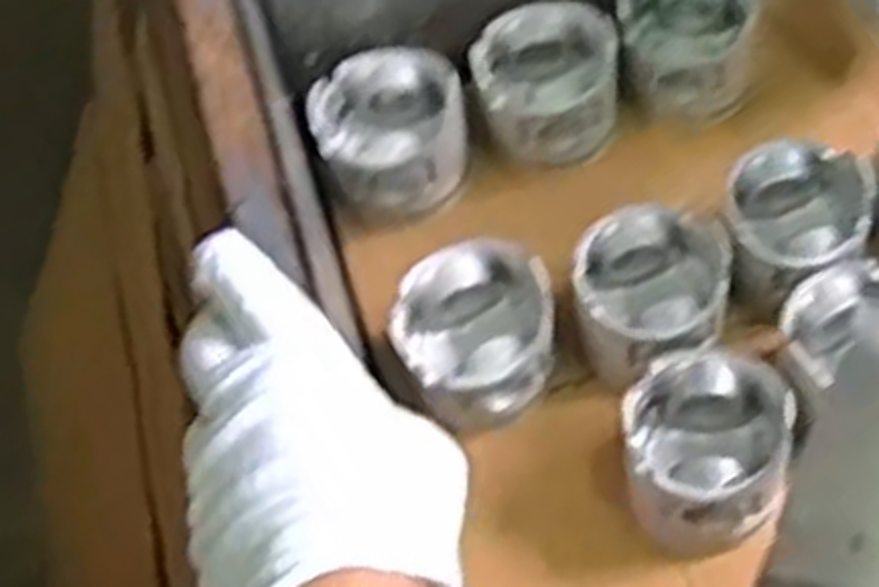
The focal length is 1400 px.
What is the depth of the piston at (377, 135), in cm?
93.0
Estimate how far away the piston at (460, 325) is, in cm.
85.6
